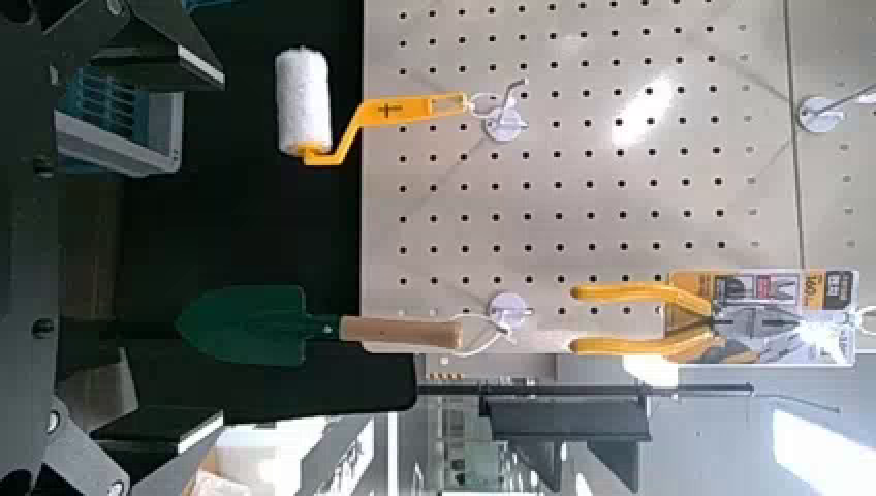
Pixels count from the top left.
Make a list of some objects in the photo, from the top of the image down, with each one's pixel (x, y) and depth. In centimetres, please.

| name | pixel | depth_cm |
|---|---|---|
| white paint roller | [302, 73] | 36.2 |
| white pegboard hook | [821, 114] | 39.8 |
| white pegboard hook | [503, 122] | 41.8 |
| white pegboard hook | [507, 313] | 40.2 |
| yellow handled pliers | [711, 327] | 31.1 |

